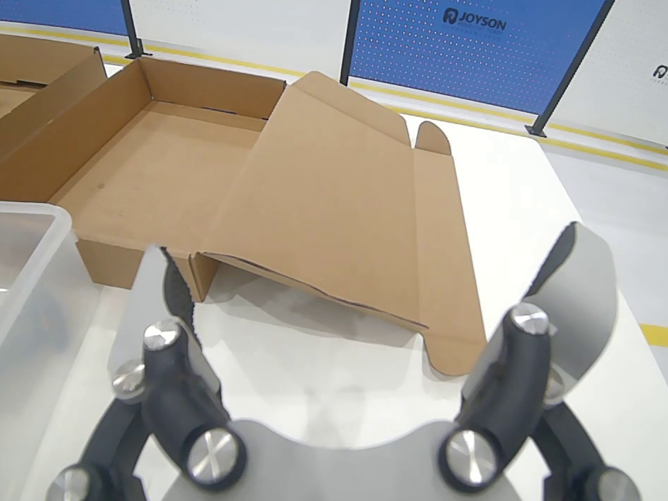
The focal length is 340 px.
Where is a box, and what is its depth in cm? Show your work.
Position in the image: (317, 194)
Edge pixels: (31, 131), (468, 246)
Size in the image = √((468 - 31)² + (246 - 131)²) = 452 px
Real size ≈ 47.9 cm
Distance from the camera = focal length × real size / size in the image = 340 × 47.9 / 452 = 36.0 cm
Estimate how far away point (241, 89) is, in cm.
48.0
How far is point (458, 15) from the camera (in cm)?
202.3
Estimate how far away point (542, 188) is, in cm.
50.1
